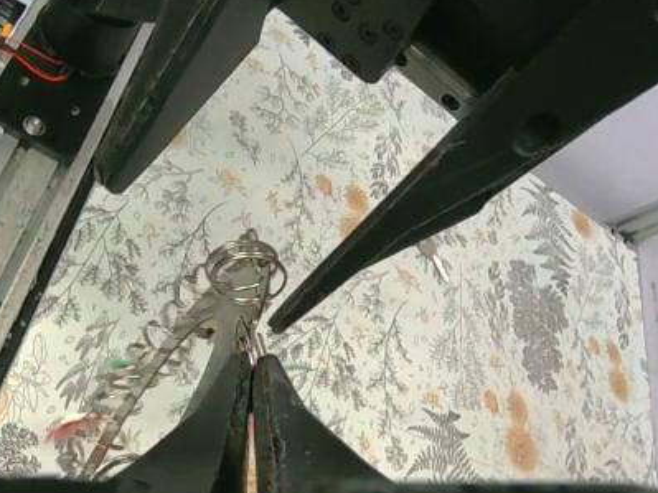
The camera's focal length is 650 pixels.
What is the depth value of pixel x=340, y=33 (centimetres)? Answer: 19 cm
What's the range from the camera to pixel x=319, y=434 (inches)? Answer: 4 in
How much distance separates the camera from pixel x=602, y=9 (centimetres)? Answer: 12 cm
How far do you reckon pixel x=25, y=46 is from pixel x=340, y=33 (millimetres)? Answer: 354 mm
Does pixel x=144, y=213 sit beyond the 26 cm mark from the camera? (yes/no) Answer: yes
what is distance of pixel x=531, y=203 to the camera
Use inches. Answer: 32 in
